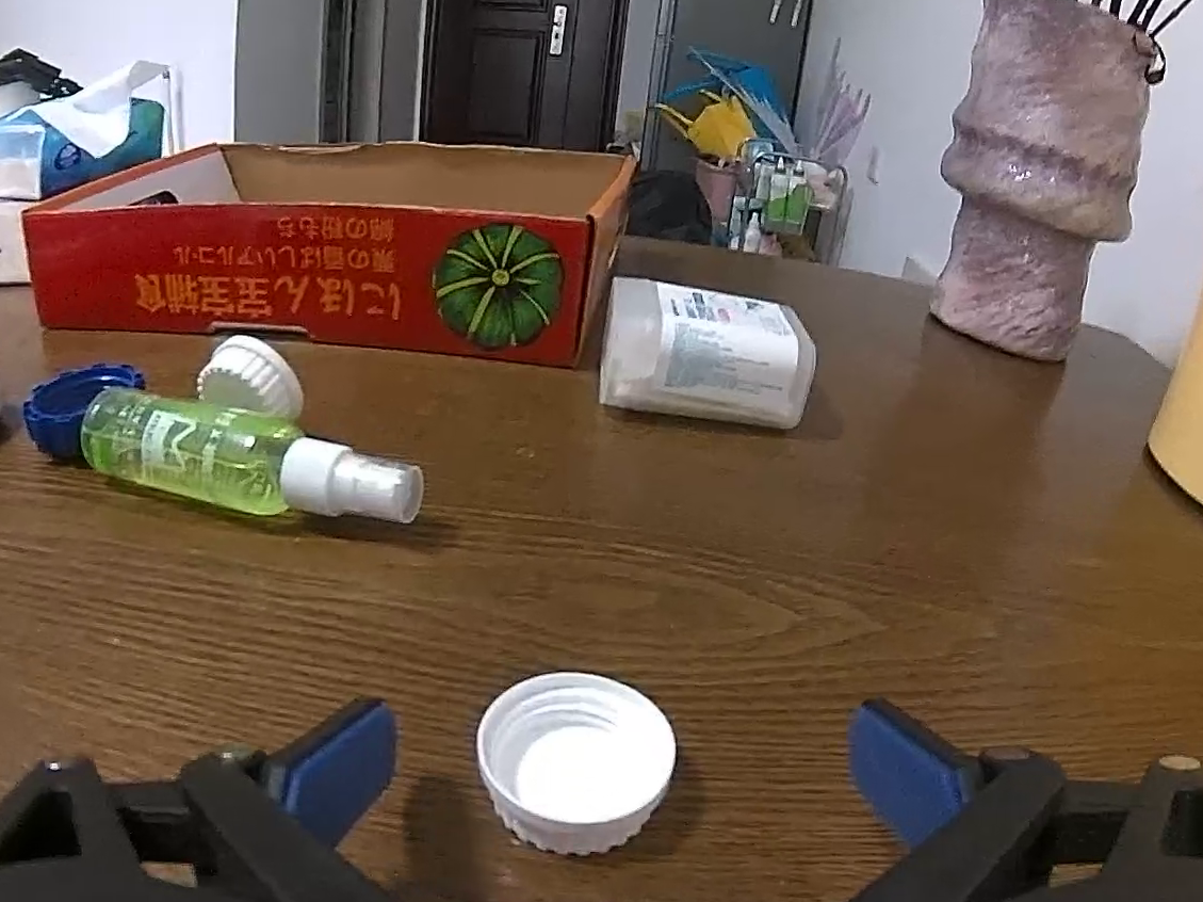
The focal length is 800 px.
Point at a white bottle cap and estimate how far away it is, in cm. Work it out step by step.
Pixel: (576, 760)
Edges: (477, 763), (676, 763)
Apparent span = 676 − 477 = 199 px
Real span ≈ 4.0 cm
Distance = focal length × real span ÷ apparent span = 800 × 4.0 ÷ 199 = 16.1 cm
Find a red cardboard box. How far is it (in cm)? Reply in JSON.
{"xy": [326, 286], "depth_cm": 33.7}
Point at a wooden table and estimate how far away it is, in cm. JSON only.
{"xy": [838, 520], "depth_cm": 27.4}
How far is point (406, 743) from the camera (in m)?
0.173
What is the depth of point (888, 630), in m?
0.227
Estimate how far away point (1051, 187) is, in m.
0.400
